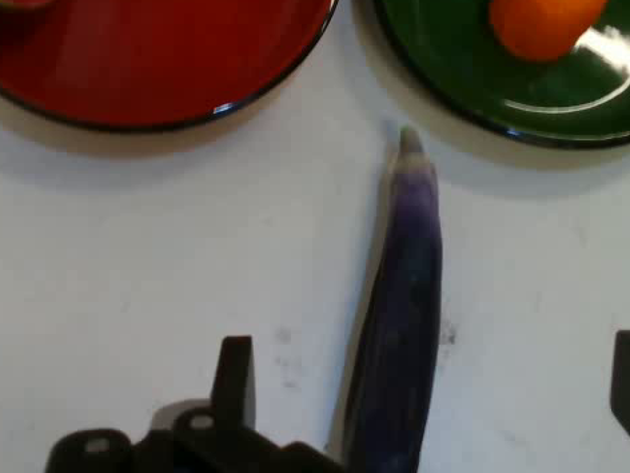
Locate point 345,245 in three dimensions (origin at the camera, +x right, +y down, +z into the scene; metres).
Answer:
(0.017, 0.005, 0.456)

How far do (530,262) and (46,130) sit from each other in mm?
286

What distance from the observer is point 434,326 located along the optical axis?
1.405 feet

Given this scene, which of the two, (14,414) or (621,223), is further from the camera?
(621,223)

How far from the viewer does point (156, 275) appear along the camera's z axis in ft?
1.436

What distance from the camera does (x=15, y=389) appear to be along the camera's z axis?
411mm

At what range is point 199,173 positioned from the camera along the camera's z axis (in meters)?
0.460

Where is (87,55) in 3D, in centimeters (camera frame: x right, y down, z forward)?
(-13.3, -10.6, 46.8)

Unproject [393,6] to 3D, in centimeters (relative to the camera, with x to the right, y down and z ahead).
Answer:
(4.6, -13.7, 48.1)

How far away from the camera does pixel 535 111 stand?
492 mm

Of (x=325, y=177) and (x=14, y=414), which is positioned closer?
(x=14, y=414)

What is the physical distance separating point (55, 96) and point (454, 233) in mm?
239

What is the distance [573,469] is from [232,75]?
285mm

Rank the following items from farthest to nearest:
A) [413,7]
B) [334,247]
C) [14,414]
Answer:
1. [413,7]
2. [334,247]
3. [14,414]

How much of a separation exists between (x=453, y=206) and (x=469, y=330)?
7.3cm

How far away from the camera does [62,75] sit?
460mm

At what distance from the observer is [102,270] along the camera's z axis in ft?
1.428

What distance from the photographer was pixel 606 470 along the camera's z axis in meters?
0.434

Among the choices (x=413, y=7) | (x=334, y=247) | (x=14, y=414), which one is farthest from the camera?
(x=413, y=7)

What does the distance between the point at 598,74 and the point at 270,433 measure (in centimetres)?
29.5

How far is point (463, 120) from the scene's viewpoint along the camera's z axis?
48.9 centimetres

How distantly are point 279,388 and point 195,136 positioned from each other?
15.2 centimetres
